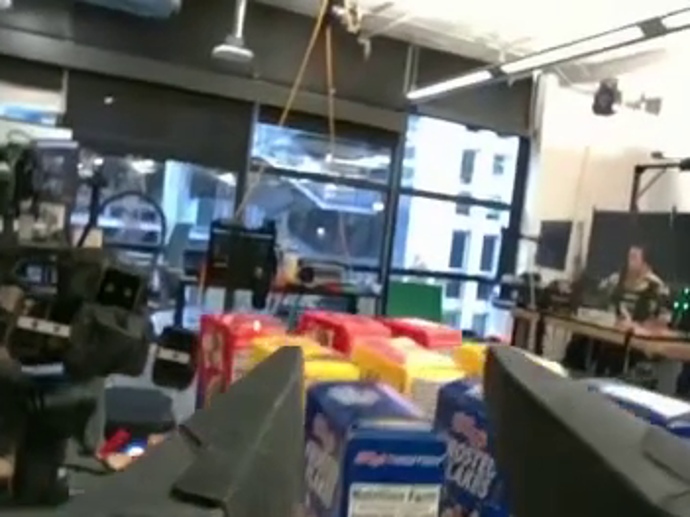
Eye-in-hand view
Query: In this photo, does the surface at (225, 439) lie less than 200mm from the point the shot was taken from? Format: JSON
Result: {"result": true}
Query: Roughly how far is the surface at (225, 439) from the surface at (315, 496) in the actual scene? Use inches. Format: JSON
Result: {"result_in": 7.7}
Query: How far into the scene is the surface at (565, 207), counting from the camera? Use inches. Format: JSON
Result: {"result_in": 134.7}
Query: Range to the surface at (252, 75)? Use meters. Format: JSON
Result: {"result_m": 2.732}
